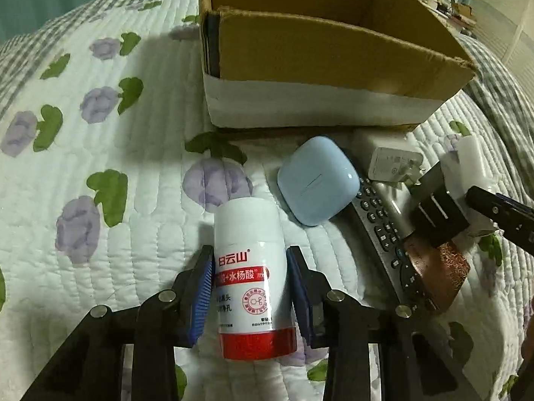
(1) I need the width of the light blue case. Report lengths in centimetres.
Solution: 4.7
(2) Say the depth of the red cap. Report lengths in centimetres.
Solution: 8.0
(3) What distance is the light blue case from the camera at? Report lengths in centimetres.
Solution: 13.3
